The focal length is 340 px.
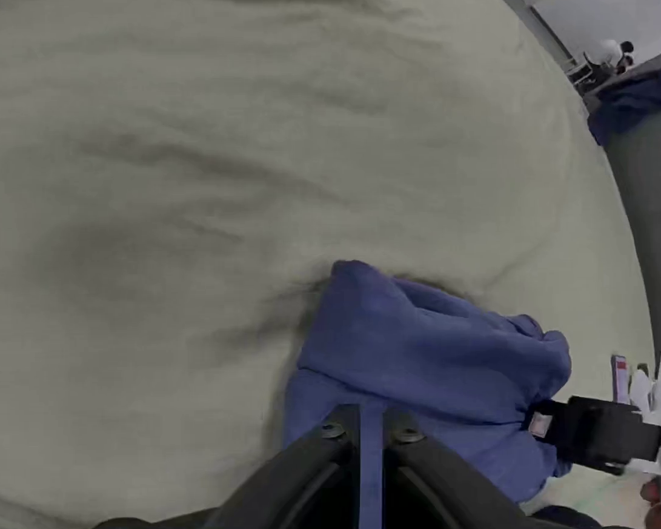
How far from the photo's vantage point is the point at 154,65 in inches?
7.14

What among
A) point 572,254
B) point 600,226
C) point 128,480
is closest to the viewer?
point 128,480

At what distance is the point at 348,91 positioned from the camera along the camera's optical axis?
0.268 metres

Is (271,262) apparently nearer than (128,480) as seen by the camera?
No

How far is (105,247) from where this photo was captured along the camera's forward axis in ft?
0.482

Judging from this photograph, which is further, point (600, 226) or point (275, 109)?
point (600, 226)

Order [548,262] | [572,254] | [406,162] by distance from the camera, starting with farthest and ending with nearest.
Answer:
[572,254] → [548,262] → [406,162]

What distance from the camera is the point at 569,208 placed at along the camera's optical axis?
48.3cm

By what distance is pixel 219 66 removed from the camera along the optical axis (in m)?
0.207

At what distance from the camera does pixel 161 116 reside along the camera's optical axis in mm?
178

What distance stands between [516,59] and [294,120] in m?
0.689

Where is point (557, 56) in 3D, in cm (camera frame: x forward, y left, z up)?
(459.5, -402.2, 385.2)

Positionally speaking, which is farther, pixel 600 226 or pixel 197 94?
pixel 600 226

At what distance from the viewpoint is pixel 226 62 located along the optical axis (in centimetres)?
21.1

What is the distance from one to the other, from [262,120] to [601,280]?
0.619 m

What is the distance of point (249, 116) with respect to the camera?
21.0 cm

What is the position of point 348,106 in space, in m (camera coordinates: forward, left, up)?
(0.262, -0.012, 0.128)

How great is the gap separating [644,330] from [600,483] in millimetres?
537

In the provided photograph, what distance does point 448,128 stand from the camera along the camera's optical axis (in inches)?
13.13

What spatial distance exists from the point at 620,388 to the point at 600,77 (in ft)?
20.414

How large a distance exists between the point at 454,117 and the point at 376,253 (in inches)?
8.76

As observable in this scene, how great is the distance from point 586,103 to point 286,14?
1477mm

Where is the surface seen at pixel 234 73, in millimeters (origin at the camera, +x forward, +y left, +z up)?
(212, 71, 131)
